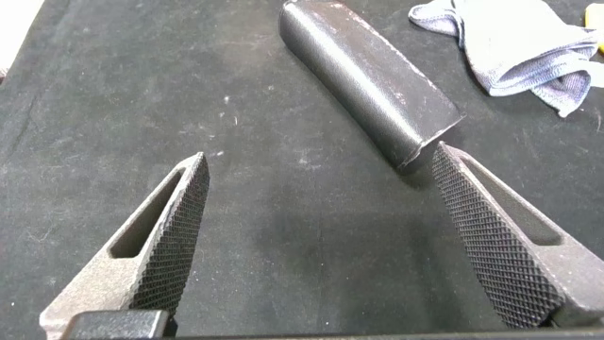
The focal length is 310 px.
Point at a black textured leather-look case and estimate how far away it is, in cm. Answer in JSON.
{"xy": [371, 77], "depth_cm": 22.9}
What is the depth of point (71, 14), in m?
0.330
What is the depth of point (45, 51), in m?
0.300
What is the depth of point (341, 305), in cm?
18.3
